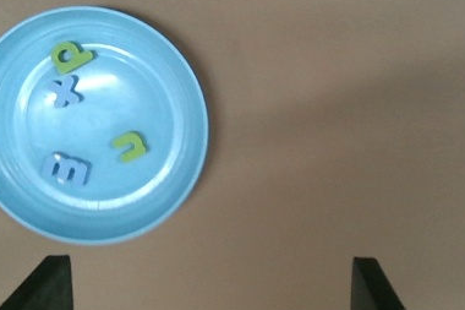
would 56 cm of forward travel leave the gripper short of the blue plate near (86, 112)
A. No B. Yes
A. No
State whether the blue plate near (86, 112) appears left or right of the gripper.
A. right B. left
B. left
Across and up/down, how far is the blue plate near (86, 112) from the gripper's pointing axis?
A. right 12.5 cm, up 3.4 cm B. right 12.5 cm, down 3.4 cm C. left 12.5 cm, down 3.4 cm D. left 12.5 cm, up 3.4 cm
D. left 12.5 cm, up 3.4 cm
